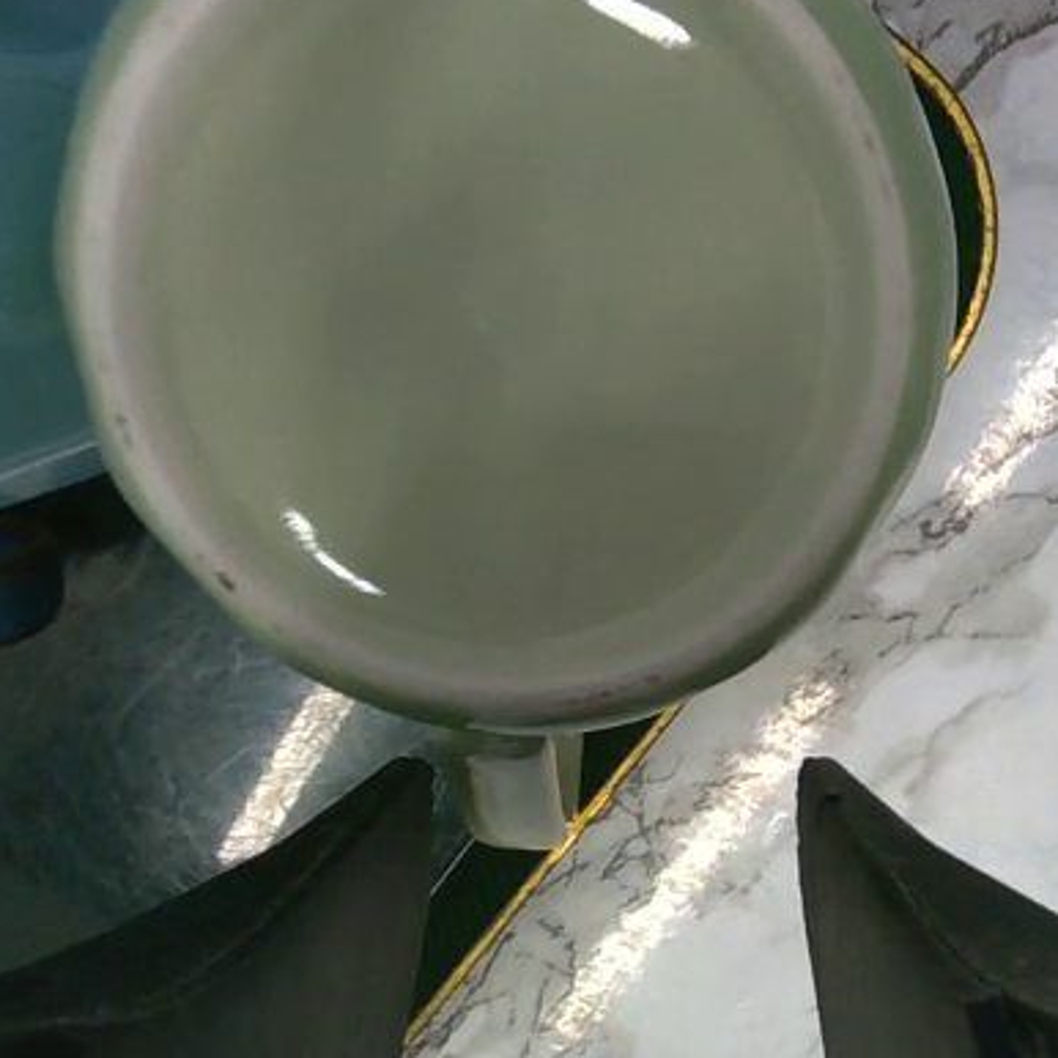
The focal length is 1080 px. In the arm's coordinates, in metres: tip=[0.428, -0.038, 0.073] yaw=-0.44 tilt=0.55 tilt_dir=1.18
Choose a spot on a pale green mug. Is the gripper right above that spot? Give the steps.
Pale green mug: pixel (502, 324)
Where the gripper would land: (633, 659)
Error right in the image ≈ -0.005 m
Error up in the image ≈ 0.063 m
Image right, in the arm's axes = (cos(yaw), sin(yaw)) = (cos(-0.44), sin(-0.44)) = (0.905, -0.426)
Image up, in the arm's axes = (-sin(yaw), cos(yaw)) = (0.426, 0.905)
Move = error right * image right + error up * image up = -0.005 * (0.905, -0.426) + 0.063 * (0.426, 0.905) = (0.022, 0.059) m
Target = tip + move = (0.428, -0.038) + (0.022, 0.059) = (0.450, 0.021) m
Distance to move = sqrt(0.022^2 + 0.059^2) = 0.063 m
Lined up (within 0.02 m)? 0.063 >= 0.02, so no
